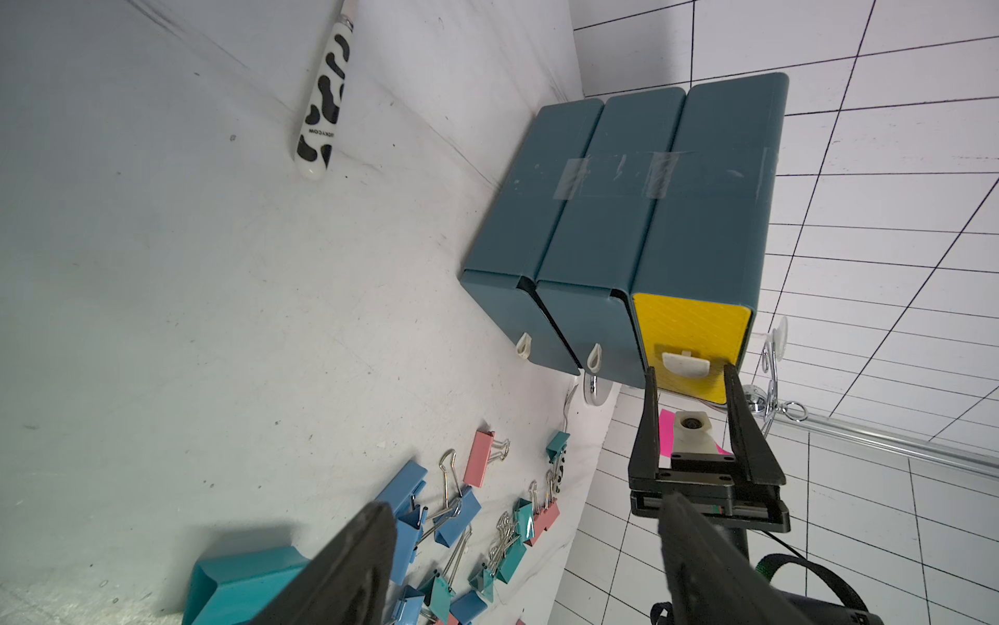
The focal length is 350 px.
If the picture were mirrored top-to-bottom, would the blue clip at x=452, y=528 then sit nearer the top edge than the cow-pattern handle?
yes
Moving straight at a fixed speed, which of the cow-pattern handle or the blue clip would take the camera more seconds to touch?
the blue clip
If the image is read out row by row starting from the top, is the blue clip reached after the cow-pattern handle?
yes
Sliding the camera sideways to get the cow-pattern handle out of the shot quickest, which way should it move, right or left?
right
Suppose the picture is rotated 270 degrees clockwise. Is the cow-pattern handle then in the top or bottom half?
bottom
